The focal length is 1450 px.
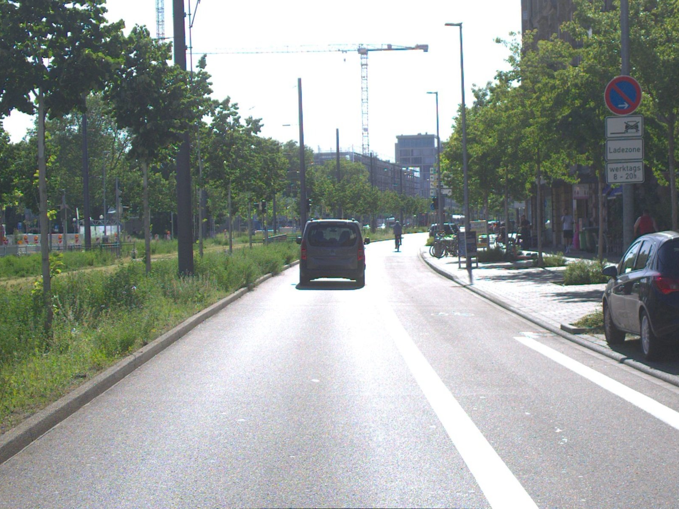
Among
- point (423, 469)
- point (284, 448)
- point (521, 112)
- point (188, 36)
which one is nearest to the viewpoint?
point (423, 469)

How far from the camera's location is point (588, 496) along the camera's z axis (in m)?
8.27

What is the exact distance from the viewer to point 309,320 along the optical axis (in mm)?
23975

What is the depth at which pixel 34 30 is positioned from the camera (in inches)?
674

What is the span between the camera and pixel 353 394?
13.5m

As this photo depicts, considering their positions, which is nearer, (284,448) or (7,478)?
(7,478)

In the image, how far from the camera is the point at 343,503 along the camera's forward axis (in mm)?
8063

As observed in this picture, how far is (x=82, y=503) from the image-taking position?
8060mm

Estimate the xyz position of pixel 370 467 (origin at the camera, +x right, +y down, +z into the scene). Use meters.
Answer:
(0.20, 1.36, 9.36)

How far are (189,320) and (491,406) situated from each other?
9.88 meters

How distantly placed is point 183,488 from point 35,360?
7.02 metres

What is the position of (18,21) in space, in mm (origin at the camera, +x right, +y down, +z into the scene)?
(-3748, -2706, 17003)

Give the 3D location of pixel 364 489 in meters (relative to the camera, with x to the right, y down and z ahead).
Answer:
(0.15, 1.38, 8.60)

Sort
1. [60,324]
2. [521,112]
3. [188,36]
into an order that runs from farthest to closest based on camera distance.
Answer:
[521,112] → [188,36] → [60,324]

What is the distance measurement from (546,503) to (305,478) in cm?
158

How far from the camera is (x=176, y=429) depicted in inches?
433

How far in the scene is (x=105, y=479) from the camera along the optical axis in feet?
28.7

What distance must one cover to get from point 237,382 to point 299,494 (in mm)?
6004

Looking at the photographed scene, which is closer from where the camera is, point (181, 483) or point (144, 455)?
point (181, 483)

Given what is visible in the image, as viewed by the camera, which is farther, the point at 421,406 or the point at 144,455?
the point at 421,406

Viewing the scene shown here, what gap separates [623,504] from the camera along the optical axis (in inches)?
315

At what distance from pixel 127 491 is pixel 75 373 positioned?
19.0ft

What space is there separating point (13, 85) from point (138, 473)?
9.25m
